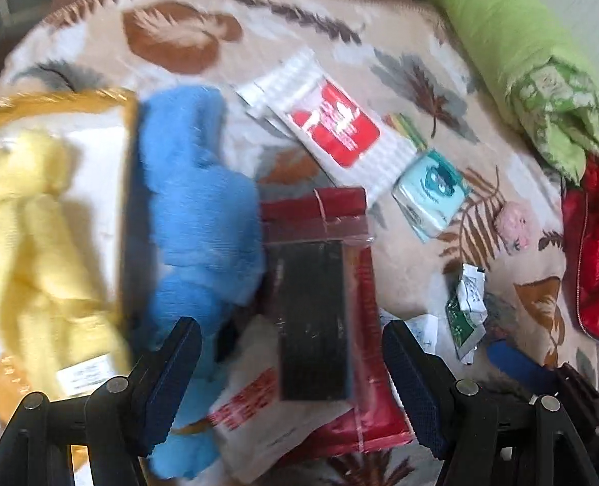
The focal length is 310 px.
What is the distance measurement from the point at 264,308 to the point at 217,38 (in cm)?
24.4

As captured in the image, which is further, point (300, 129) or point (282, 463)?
point (300, 129)

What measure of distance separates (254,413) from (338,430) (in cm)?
4.9

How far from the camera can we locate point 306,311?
142 millimetres

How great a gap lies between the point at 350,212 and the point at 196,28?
0.762 feet

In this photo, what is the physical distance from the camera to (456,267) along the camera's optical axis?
248 mm

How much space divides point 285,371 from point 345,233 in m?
0.07

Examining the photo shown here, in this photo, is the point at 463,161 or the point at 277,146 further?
the point at 463,161

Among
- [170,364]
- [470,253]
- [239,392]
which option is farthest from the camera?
[470,253]

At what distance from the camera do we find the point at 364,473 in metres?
0.16

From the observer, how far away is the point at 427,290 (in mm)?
230

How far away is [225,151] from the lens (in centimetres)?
21.0

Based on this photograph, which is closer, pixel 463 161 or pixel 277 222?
pixel 277 222

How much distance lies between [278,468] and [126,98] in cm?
24.5

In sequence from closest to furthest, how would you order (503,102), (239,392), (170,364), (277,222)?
(170,364) → (239,392) → (277,222) → (503,102)

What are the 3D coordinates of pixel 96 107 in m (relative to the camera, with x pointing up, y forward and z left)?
(0.090, 0.160, 0.132)

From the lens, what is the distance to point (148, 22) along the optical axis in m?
0.23

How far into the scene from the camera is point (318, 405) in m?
0.15

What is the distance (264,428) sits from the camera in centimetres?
14.5

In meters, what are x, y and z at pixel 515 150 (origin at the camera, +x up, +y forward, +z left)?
(0.124, 0.335, -0.289)

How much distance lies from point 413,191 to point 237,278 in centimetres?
15.8

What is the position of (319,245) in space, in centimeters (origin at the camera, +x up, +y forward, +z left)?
(-0.1, 14.9, -1.0)

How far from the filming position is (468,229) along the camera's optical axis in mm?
267
